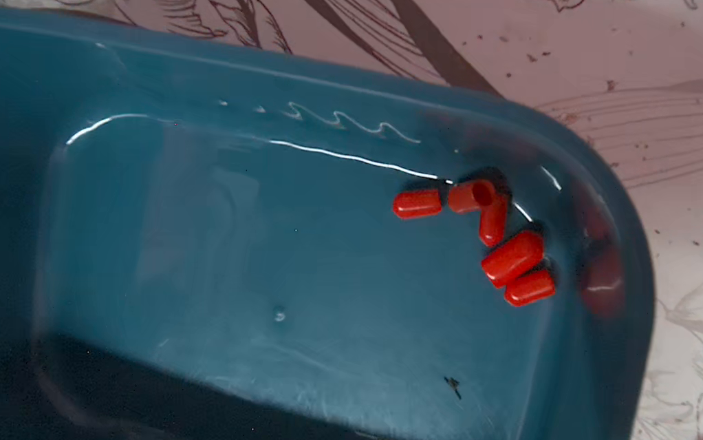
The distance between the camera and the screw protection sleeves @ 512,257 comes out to 16.5 cm.
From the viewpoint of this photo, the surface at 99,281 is 22.3 cm away.
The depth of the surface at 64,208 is 22.6 cm.
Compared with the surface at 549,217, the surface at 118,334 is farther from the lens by 5.5 cm.
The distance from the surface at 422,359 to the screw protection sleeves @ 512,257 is 5.3 cm.
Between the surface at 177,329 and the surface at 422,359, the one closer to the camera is the surface at 422,359.
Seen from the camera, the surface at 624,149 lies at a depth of 16.4 cm.
